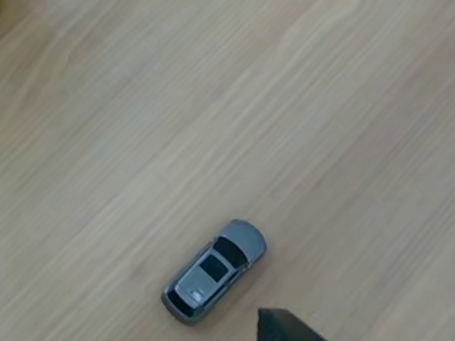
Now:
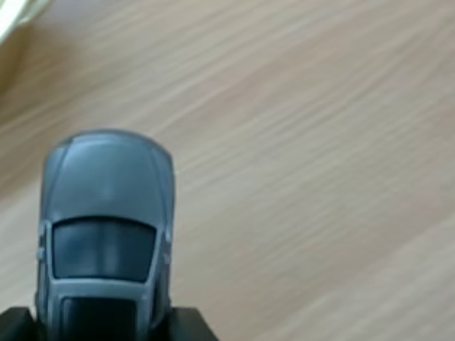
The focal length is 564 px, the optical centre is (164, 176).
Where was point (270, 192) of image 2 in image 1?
[190, 25]
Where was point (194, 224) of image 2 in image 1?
[146, 58]
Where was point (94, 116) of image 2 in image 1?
[59, 17]
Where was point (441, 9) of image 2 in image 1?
out of view
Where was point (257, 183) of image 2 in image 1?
[179, 23]
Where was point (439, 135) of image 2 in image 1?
out of view
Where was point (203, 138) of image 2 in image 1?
[136, 8]
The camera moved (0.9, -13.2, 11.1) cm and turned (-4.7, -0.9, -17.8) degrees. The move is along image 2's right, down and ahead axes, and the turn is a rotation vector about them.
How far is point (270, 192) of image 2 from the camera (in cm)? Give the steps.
Match in image 1: (190, 25)
Lens distortion: small
Corrected for the turn = (190, 25) rotated by (4.7, 0.9, 17.8) degrees = (253, -8)
Disparity in y = -8 - 192 = -200 px
Pixels from centre = -8 - 176 = -184 px
Depth = (focal length × move down - pixels from centre × move ahead) / disparity = (564 × (-13.2) - (-184) × 11.1) / (-200) = (-7444.8 - (-2042.4)) / (-200) = -5402.4 / (-200) = 27.0 cm
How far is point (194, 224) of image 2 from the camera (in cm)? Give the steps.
Match in image 1: (146, 58)
Lens distortion: small
Corrected for the turn = (146, 58) rotated by (4.7, 0.9, 17.8) degrees = (199, 11)
Disparity in y = 11 - 224 = -213 px
Pixels from centre = 11 - 176 = -165 px
Depth = (focal length × move down - pixels from centre × move ahead) / disparity = (564 × (-13.2) - (-165) × 11.1) / (-213) = (-7444.8 - (-1831.5)) / (-213) = -5613.3 / (-213) = 26.4 cm
